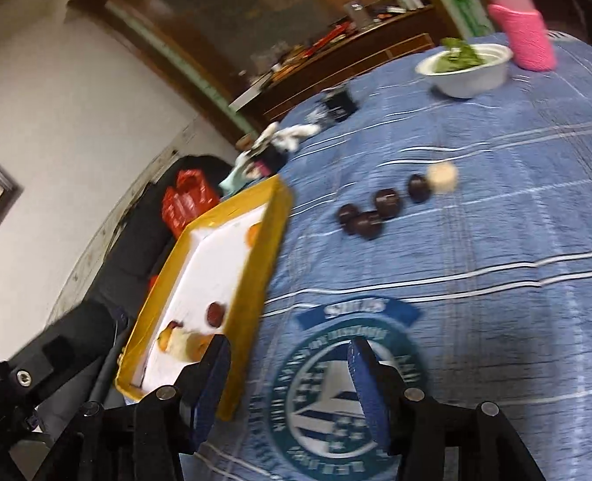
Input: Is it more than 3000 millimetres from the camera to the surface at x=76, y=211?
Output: No.
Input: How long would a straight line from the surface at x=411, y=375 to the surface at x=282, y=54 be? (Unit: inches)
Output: Around 62.6 inches.
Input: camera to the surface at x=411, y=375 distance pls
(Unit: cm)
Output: Around 13.9 centimetres.
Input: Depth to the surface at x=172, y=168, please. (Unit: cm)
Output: Around 144.3 centimetres.
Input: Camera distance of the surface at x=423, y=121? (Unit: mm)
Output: Around 310 millimetres.
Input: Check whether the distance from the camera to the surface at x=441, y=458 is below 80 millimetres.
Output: Yes.
